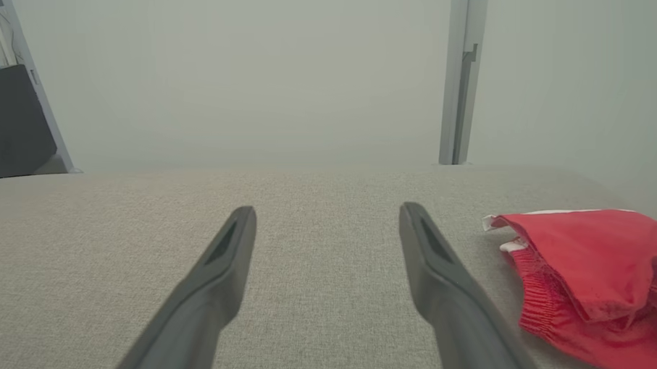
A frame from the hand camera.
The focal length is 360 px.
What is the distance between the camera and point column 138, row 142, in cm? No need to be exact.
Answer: Approximately 90cm.
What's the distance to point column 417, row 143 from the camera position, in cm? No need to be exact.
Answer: Approximately 84cm.
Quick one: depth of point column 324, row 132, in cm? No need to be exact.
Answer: Approximately 85cm.
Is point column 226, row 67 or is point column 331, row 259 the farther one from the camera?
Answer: Point column 226, row 67.
